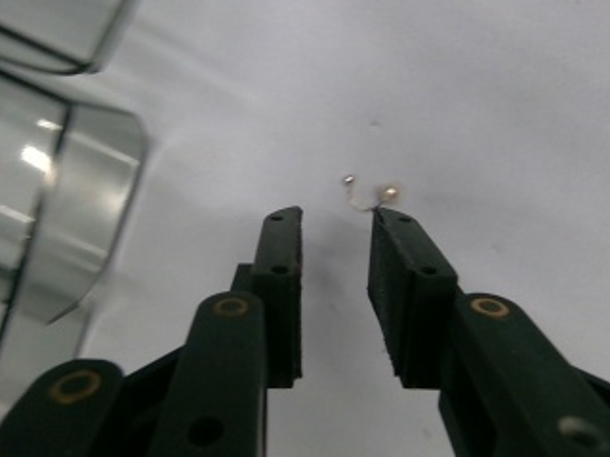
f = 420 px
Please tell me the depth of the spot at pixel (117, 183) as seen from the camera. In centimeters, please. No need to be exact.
Roughly 13 cm.
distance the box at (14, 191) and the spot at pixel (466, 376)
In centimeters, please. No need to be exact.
Roughly 14 cm.
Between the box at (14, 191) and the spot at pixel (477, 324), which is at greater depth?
The box at (14, 191).
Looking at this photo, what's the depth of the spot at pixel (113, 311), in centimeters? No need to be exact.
Roughly 14 cm.
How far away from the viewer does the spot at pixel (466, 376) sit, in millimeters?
Roughly 67 mm.
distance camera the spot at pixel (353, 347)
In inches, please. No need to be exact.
Roughly 5 in.
